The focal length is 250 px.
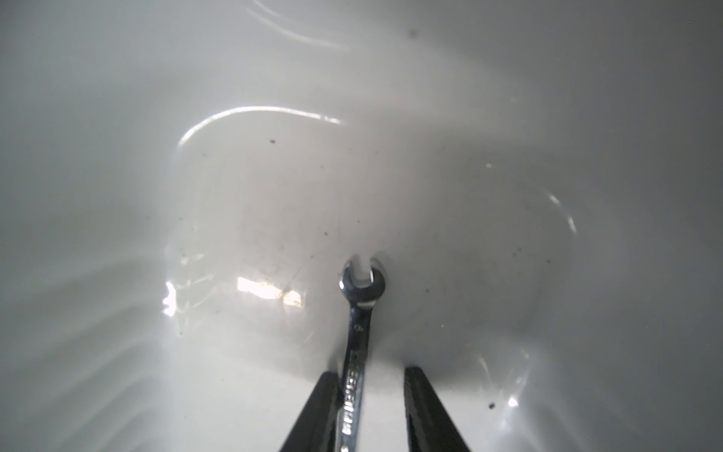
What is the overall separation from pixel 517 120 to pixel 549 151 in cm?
1.3

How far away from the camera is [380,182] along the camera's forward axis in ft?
0.24

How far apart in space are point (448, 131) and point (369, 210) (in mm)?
30

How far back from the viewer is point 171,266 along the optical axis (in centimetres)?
8.1

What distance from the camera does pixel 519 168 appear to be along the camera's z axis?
72 millimetres

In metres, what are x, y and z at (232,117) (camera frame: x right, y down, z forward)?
(-0.034, -0.028, 0.066)

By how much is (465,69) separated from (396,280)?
0.194 ft

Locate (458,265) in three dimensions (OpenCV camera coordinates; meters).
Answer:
(0.031, 0.010, 0.082)

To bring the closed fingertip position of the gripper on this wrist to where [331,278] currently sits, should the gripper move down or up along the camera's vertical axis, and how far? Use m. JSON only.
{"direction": "up", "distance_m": 0.036}

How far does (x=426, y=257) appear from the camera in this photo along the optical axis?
0.268ft

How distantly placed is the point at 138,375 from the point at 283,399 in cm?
5.1

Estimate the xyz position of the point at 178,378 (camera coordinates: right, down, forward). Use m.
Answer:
(-0.071, 0.053, 0.097)

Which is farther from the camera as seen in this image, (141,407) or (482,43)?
(141,407)

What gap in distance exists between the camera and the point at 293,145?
0.227 ft

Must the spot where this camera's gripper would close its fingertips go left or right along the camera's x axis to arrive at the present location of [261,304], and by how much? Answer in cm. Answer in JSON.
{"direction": "left", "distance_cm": 3.6}

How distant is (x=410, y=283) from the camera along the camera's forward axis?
85 millimetres

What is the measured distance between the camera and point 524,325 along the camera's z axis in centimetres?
8.7

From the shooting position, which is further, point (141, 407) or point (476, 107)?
point (141, 407)

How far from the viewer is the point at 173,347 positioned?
0.306ft

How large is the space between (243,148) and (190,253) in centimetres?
3.7

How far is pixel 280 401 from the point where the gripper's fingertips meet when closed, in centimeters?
3.5

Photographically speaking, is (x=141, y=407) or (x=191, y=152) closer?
(x=191, y=152)

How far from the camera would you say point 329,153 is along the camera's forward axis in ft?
0.23

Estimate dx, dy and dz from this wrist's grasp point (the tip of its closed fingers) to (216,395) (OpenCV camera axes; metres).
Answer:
(-0.058, 0.009, 0.004)
